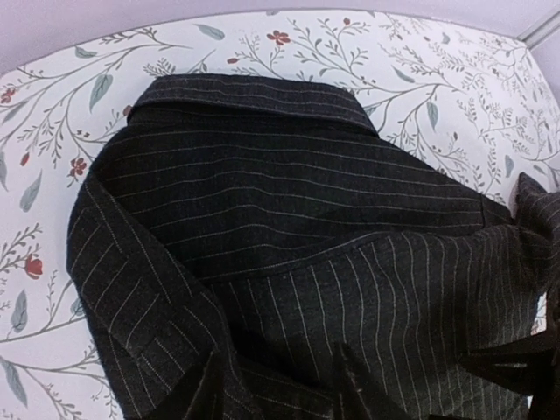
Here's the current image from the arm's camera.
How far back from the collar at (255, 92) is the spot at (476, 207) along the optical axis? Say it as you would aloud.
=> Four centimetres.
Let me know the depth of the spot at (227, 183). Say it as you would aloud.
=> Seventeen centimetres.
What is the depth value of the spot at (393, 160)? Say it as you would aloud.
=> Twenty-one centimetres.
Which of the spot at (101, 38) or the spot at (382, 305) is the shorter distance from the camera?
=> The spot at (382, 305).
